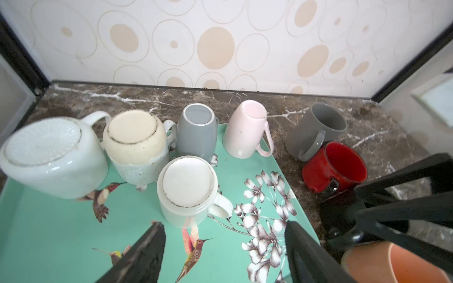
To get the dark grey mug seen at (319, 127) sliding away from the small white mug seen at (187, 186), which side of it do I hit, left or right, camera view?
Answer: Left.
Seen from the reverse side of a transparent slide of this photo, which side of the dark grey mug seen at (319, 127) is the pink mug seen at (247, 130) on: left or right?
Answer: Right.
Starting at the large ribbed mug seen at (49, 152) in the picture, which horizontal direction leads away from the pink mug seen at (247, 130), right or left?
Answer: Left.
